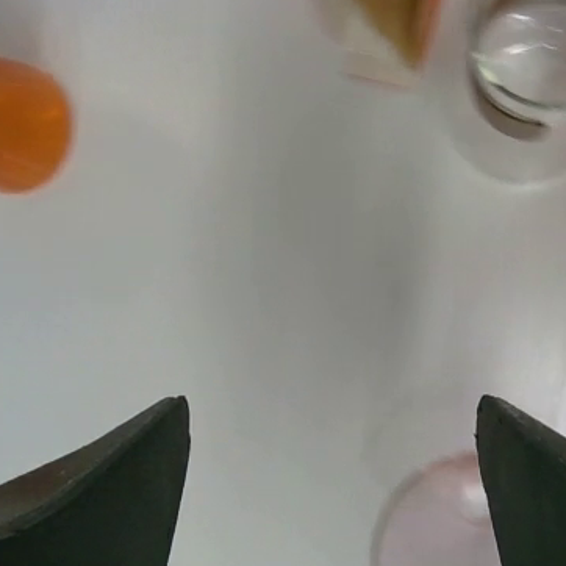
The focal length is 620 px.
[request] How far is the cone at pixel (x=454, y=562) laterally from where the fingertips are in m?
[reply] 0.083 m to the right.
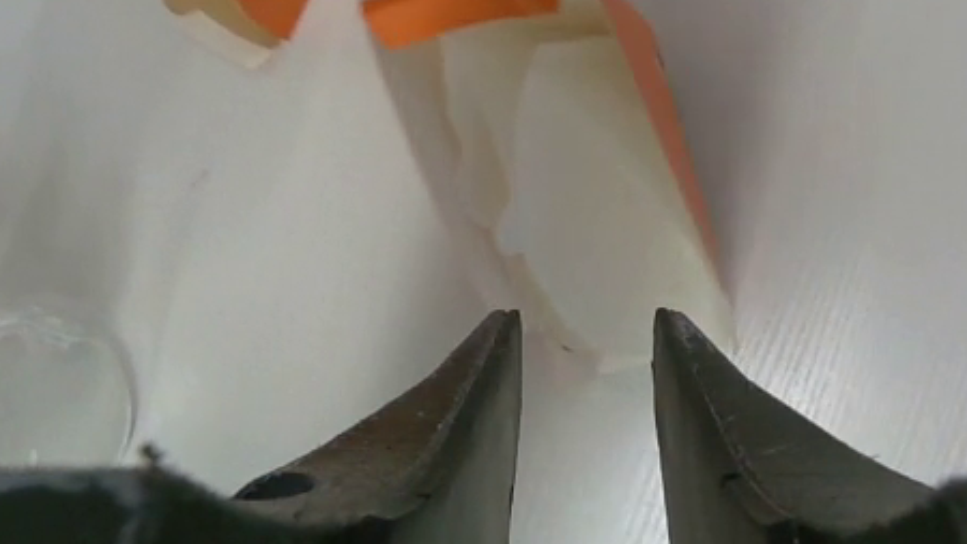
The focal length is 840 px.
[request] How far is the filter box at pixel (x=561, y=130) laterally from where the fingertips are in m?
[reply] 0.006 m to the left.
